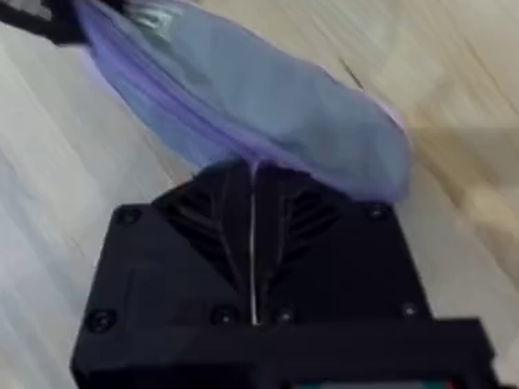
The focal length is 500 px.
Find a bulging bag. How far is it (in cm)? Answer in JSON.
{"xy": [232, 100], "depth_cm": 24.0}
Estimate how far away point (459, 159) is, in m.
0.304
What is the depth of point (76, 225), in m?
0.352
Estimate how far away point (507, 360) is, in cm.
30.0
